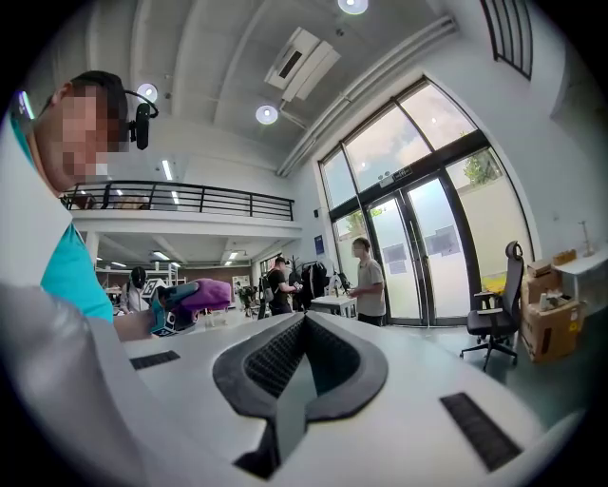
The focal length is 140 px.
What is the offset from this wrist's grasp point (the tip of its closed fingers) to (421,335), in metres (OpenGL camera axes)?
(1.803, -1.377, -1.509)

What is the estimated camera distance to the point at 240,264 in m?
7.076

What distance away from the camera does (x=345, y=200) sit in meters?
3.459

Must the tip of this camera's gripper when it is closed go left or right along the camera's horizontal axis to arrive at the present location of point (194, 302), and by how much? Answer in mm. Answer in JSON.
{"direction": "left", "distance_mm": 271}

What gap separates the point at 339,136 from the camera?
3315 millimetres

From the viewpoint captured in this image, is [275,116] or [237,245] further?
[237,245]

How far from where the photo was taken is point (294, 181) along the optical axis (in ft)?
15.397

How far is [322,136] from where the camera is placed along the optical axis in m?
3.515

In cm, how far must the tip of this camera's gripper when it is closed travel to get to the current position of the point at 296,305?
335.3

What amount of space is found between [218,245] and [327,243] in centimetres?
395.3

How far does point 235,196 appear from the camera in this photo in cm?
374.2

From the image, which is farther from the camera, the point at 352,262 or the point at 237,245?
the point at 237,245

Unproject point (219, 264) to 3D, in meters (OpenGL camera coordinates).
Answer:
(-4.400, -1.131, -6.682)

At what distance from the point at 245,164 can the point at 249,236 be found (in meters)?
2.615

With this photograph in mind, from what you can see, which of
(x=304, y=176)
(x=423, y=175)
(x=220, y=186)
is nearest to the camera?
(x=423, y=175)

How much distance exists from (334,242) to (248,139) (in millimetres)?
4721

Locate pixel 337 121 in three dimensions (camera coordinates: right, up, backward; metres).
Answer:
(0.852, 3.202, -3.041)

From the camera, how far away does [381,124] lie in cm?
249.5

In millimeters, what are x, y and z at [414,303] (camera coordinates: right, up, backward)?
(1921, -1071, -2038)

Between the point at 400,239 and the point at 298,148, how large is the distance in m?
3.702

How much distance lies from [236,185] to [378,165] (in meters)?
3.836

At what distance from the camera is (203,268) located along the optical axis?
21.318 feet

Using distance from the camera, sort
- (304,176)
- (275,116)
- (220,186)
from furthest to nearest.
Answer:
(304,176) > (220,186) > (275,116)

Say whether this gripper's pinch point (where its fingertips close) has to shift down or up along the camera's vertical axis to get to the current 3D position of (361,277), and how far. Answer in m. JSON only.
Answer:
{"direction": "down", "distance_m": 0.347}

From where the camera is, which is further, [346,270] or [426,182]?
[346,270]

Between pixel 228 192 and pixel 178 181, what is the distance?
58.88 inches

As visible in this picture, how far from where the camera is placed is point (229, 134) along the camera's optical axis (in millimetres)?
3981
